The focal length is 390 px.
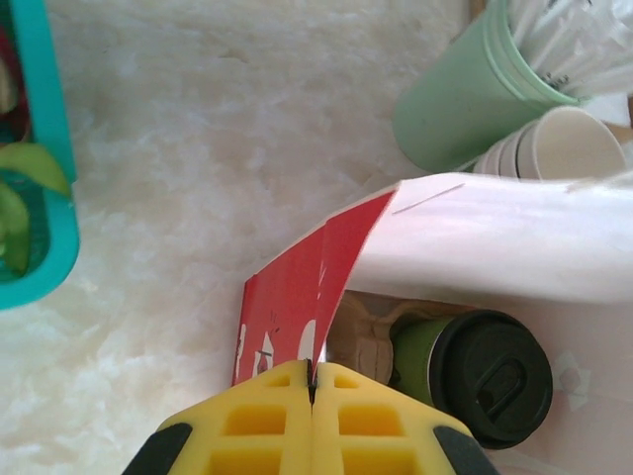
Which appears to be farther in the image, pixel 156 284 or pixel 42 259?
pixel 156 284

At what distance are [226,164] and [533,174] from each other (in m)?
0.244

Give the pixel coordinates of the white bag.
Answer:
(514, 237)

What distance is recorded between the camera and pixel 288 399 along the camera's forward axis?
0.073 meters

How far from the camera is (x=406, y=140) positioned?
399 mm

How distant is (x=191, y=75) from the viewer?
1.171ft

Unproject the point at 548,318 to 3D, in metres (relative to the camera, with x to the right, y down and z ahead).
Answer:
(0.163, 0.053, 0.264)

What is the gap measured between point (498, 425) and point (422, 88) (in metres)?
0.290

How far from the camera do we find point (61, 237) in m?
0.206

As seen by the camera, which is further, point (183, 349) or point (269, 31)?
point (269, 31)

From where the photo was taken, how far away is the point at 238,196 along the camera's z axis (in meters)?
0.349

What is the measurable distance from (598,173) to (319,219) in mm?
224

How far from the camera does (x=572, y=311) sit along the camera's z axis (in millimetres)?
248

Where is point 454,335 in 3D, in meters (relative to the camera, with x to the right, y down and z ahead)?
(0.096, 0.063, 0.257)

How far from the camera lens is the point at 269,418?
72mm

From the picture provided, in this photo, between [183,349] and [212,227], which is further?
[212,227]

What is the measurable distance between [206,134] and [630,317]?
33.6cm

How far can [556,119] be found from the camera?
0.274 m
